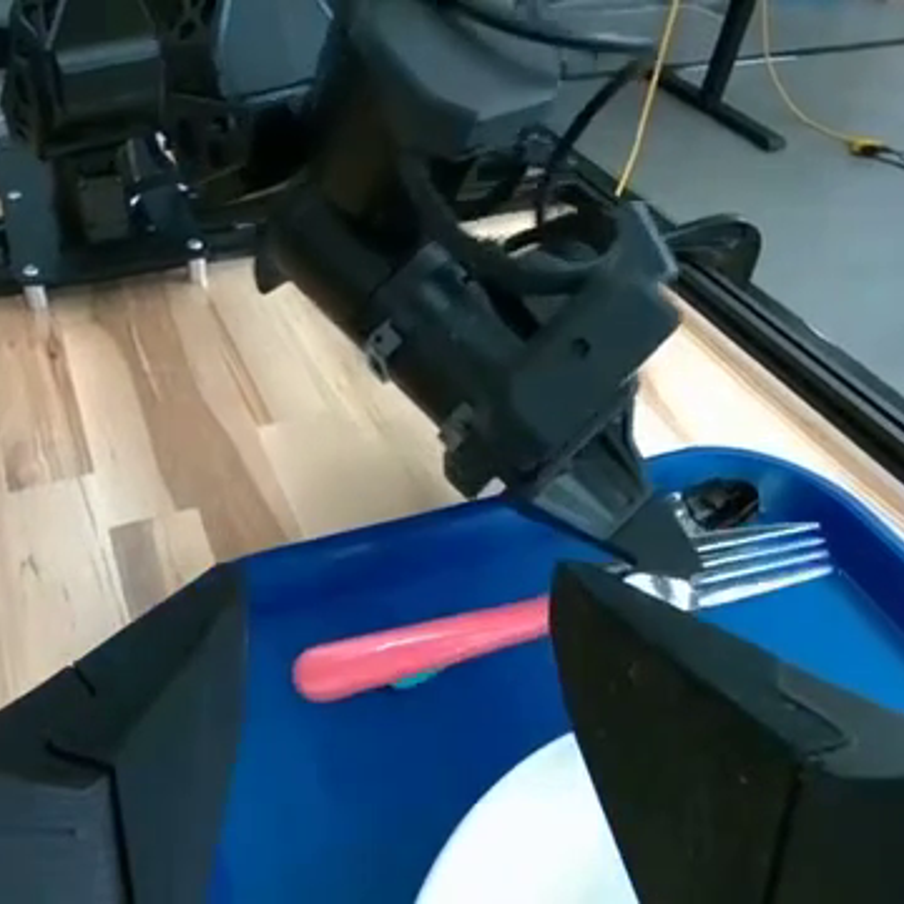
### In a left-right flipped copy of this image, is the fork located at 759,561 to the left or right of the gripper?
left

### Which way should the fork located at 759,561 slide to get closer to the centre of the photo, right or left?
left

